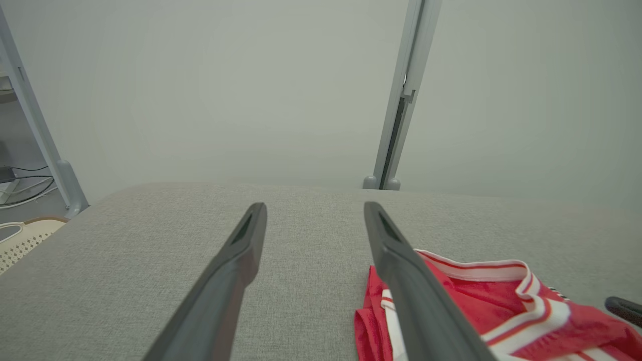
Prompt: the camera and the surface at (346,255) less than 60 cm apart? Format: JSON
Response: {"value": true}

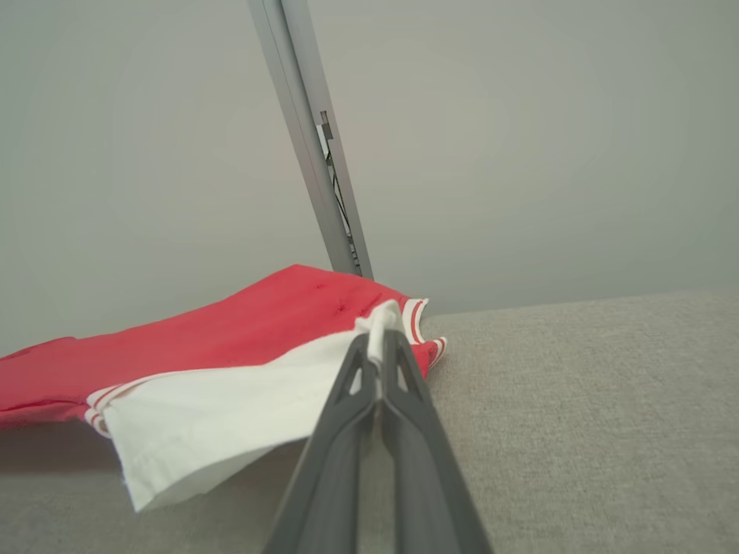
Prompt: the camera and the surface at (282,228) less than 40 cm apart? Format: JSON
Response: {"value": false}

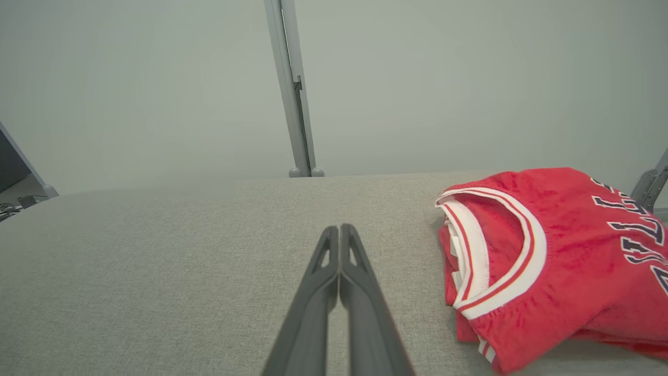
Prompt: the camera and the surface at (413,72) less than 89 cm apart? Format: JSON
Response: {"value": true}

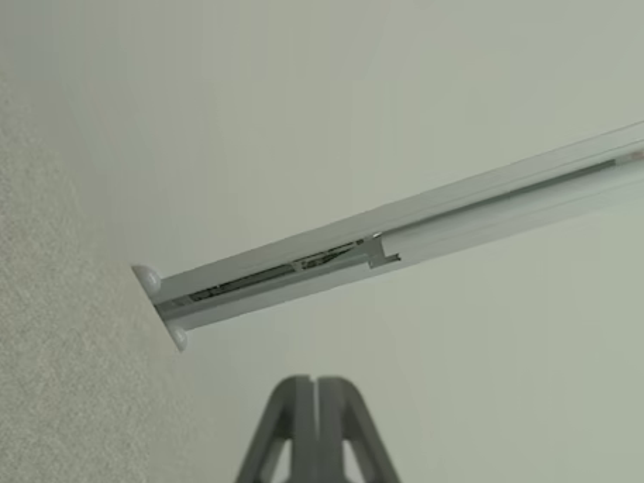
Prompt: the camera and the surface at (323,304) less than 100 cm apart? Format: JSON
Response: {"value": true}

